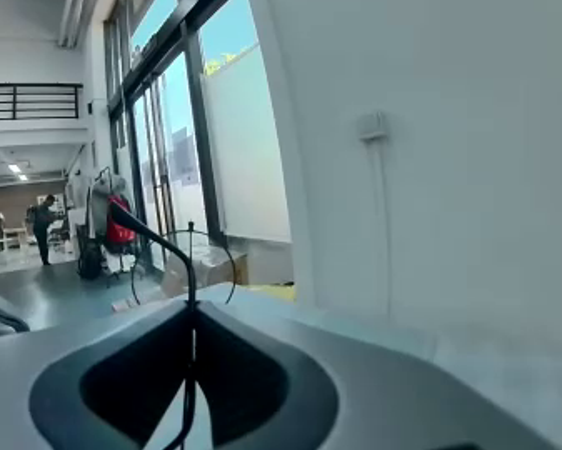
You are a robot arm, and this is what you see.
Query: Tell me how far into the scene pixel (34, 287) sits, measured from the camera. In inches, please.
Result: Approx. 96.6 inches.
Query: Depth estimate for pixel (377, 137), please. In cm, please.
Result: Approx. 81.1 centimeters.
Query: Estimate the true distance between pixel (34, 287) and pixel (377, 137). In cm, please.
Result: Approx. 424.2 centimeters.
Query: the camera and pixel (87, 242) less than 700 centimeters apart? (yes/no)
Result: Yes.
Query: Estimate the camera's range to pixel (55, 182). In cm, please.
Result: Approx. 366.5 centimeters.
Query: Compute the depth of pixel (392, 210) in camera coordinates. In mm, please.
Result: Approx. 840 millimeters.
